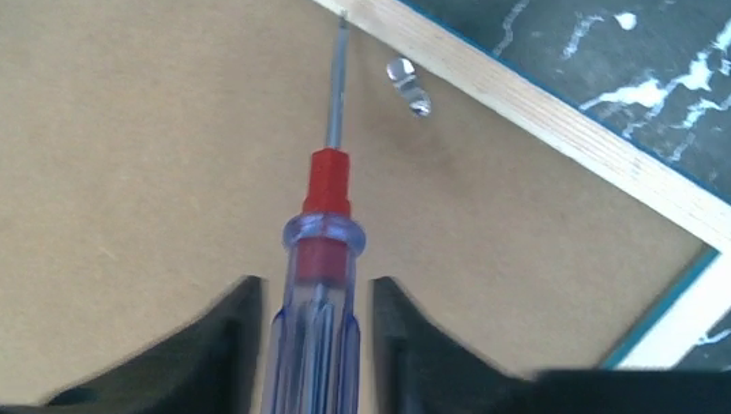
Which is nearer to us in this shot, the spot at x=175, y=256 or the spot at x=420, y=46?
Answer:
the spot at x=420, y=46
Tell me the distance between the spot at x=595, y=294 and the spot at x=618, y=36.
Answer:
around 9.4 centimetres
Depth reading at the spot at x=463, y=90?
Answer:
around 21.2 centimetres
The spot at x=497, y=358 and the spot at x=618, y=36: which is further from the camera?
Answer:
the spot at x=497, y=358
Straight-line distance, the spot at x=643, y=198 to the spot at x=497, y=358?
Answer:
around 8.4 centimetres
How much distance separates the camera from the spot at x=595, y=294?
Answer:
around 22.5 centimetres
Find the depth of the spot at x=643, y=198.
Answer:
around 20.8 centimetres
